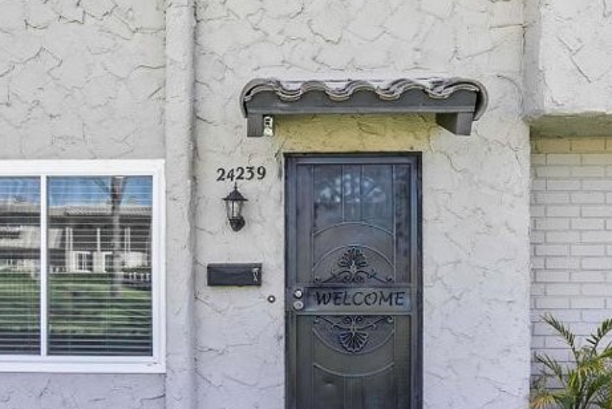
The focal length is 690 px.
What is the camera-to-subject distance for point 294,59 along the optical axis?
5.90m

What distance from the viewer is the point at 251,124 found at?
533cm

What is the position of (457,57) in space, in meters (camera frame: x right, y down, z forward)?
(1.25, -1.20, 5.92)

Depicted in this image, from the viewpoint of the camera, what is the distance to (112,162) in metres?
5.80

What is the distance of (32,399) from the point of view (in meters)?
5.68

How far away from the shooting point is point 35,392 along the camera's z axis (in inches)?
224

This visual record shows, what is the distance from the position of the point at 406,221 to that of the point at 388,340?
3.36 feet

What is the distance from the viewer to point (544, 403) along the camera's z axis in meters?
5.31

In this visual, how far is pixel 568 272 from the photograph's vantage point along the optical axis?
6199mm

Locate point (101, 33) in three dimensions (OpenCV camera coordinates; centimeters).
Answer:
(-174, -143, 591)

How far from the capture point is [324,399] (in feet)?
18.9

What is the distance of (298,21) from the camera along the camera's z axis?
5938 millimetres

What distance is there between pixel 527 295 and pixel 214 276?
8.56ft

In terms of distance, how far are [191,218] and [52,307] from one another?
142 cm

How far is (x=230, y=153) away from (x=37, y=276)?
1.95 meters

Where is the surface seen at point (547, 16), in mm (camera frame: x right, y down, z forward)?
(1842, -1424, 5519)

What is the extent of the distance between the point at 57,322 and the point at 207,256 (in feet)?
4.60

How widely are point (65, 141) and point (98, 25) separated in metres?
1.01
